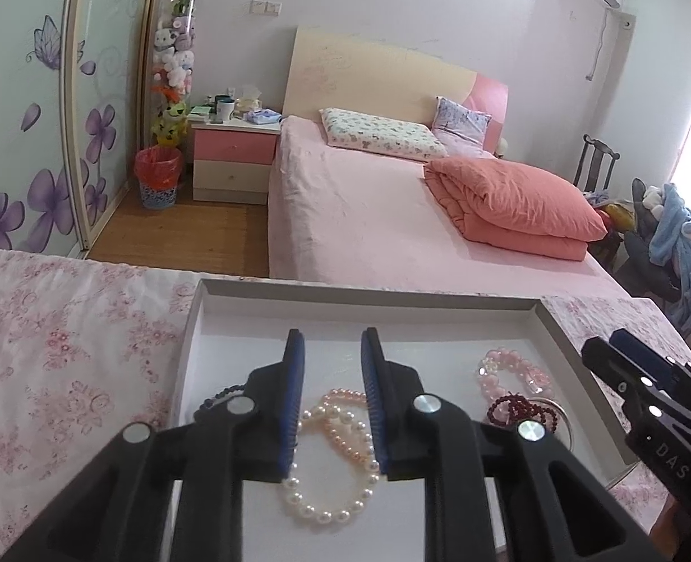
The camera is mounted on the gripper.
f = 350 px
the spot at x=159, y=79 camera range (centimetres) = 140.6
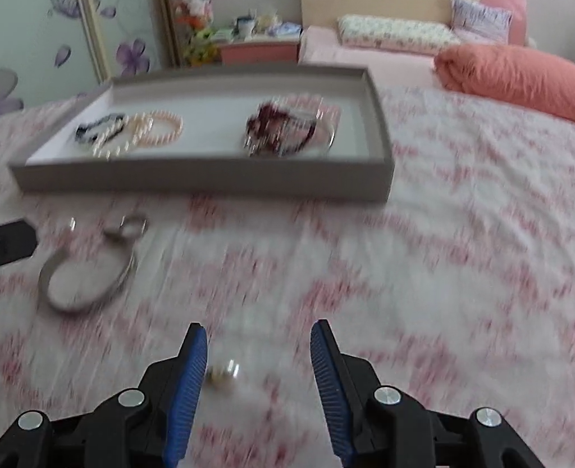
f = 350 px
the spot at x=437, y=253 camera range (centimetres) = 19.4
